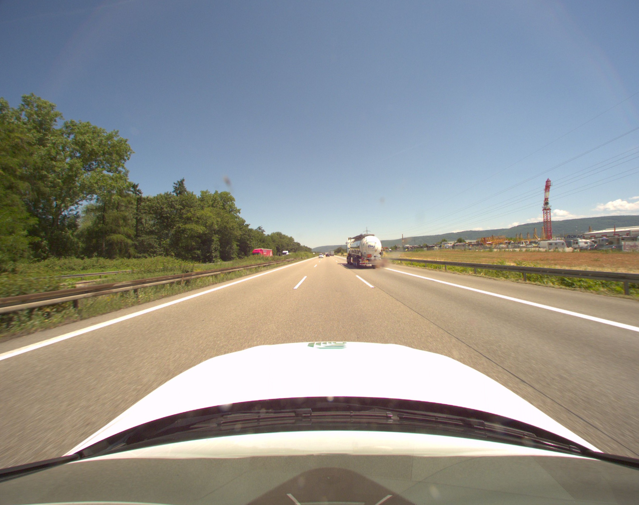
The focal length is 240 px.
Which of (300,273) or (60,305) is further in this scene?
(300,273)

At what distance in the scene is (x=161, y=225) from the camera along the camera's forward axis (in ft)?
174

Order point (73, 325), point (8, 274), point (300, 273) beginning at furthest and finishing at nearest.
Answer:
point (300, 273), point (8, 274), point (73, 325)

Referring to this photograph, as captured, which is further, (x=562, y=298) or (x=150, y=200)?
(x=150, y=200)

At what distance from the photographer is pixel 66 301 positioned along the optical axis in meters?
5.94

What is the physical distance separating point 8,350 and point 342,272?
16859 mm

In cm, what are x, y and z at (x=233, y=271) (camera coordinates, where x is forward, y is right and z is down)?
(1723, -652, 147)

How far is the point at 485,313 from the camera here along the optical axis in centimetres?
586

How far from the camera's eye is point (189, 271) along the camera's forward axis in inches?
455

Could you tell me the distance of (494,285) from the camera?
1054cm

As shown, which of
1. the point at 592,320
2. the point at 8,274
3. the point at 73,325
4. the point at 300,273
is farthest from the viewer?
the point at 300,273

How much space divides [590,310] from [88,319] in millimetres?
12458

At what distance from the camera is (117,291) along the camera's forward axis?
7.41 meters

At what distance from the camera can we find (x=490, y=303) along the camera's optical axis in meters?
6.89

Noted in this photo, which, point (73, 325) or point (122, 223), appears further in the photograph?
point (122, 223)

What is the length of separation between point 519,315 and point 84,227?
74597mm

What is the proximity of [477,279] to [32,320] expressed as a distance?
665 inches

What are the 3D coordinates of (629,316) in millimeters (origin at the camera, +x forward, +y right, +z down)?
(5342, 6825, 1450)

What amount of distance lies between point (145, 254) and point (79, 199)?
13548 millimetres

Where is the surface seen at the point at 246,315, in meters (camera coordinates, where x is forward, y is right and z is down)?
(6.00, -1.94, 1.60)

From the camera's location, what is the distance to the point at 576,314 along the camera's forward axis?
19.1 ft

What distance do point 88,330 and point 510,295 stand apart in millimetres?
11756

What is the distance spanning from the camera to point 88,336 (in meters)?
4.75
